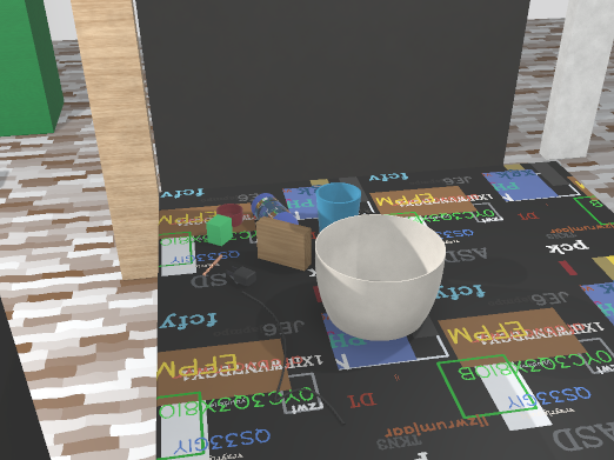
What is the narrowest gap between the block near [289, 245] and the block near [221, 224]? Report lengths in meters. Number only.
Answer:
0.068
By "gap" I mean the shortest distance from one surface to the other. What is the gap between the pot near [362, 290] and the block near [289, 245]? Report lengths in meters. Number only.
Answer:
0.057
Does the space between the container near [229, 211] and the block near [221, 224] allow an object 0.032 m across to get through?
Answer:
no
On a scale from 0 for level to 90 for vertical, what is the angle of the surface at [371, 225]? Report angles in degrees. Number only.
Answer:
89
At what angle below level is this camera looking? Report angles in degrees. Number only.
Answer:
30
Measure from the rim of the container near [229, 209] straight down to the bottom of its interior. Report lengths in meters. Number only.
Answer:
0.017
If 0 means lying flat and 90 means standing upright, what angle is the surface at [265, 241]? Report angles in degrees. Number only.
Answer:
90
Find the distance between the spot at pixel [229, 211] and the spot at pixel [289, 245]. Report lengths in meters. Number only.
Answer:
0.194
